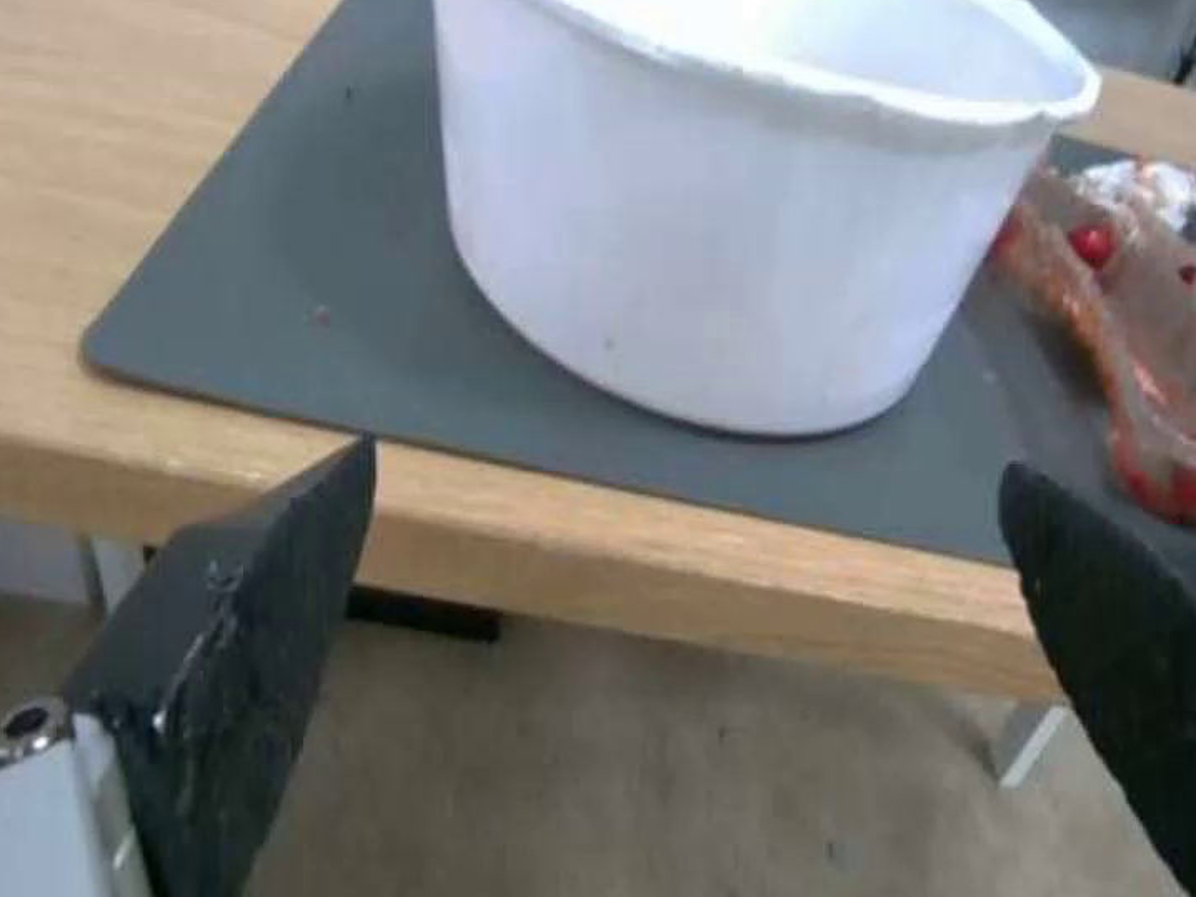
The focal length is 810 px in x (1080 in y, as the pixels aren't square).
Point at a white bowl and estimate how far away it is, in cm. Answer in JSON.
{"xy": [748, 128], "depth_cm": 19.8}
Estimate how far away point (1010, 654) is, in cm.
24.7
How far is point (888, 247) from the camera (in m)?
0.227
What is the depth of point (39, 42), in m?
0.340
